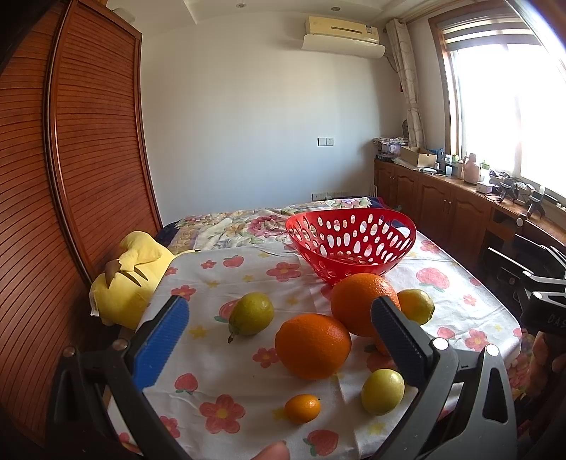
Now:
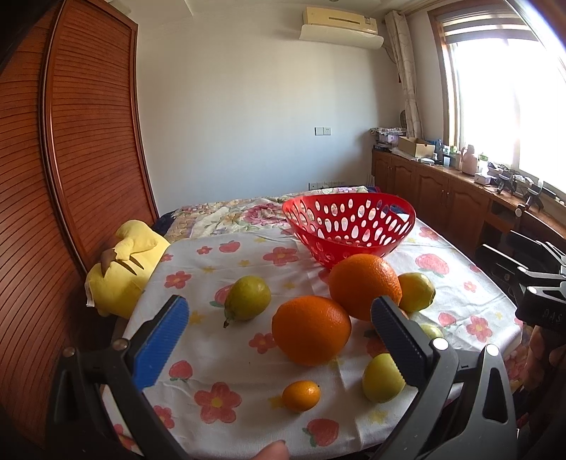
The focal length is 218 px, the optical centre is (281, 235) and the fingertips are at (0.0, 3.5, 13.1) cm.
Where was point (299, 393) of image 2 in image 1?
[300, 406]
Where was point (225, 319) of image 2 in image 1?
[230, 334]
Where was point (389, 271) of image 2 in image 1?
[389, 290]
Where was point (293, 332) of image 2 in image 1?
[296, 345]
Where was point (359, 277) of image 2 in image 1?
[360, 296]
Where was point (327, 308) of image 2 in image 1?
[328, 326]
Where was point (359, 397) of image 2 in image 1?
[358, 410]
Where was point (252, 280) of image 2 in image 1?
[256, 297]
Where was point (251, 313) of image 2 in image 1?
[255, 329]
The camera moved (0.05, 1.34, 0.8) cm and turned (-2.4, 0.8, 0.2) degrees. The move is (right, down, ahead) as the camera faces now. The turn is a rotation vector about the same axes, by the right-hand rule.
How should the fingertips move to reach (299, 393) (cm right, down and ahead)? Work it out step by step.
Match in image 1: (300, 406)
Lens distortion: too large to triangulate
Estimated depth ≈ 16.5 cm
Right of the camera ≈ 1.7 cm
Down from the camera ≈ 15.0 cm
Offset = (right, down, depth) - fingertips = (1.7, 15.0, 16.5) - (0.0, 3.5, 13.1) = (1.7, 11.5, 3.4) cm
If I closed now, would that point be between the fingertips? no
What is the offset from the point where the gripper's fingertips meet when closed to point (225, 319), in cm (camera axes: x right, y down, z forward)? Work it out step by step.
Match in image 1: (230, 334)
Lens distortion: small
Corrected for the turn = (230, 334) rotated by (2.4, -0.8, -0.2) degrees = (228, 324)
Shift in y = 324 - 319 = 5 px, too small to triangulate
Estimated depth ≈ 29.7 cm
Right of the camera ≈ -8.2 cm
Down from the camera ≈ 12.5 cm
Offset = (right, down, depth) - fingertips = (-8.2, 12.5, 29.7) - (0.0, 3.5, 13.1) = (-8.2, 9.0, 16.6) cm
If I closed now, would that point be between the fingertips? no
